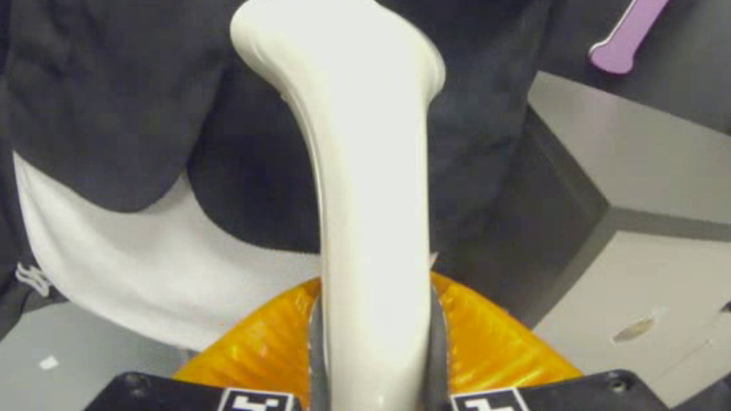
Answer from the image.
The spot at (711, 190) has a depth from the camera of 24.4 centimetres.
The spot at (663, 201) has a depth from the camera of 20.7 centimetres.
The spot at (532, 238) has a depth from the camera of 25.7 centimetres.
The spot at (499, 274) has a depth from the camera of 28.8 centimetres.
